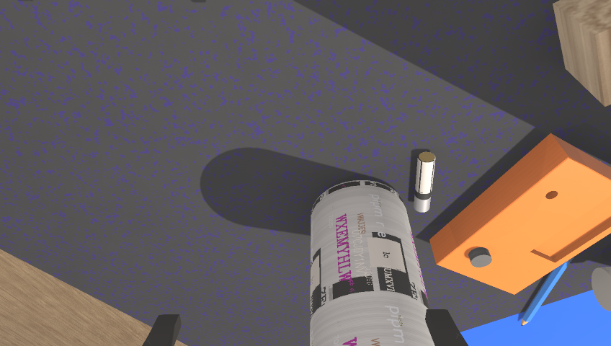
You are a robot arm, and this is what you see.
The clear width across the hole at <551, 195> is 7mm.
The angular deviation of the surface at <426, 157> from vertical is 1 deg.
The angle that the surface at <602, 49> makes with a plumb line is 90 deg.
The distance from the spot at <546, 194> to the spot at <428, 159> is 76mm.
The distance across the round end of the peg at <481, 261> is 14mm.
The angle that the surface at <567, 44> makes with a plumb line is 0 deg.
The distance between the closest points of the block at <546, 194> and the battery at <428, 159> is 27mm.
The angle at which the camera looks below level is 50 deg.
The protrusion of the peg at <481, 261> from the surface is 7mm.
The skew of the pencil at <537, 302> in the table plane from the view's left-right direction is 90 deg.
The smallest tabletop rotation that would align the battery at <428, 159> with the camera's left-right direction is 84 deg.
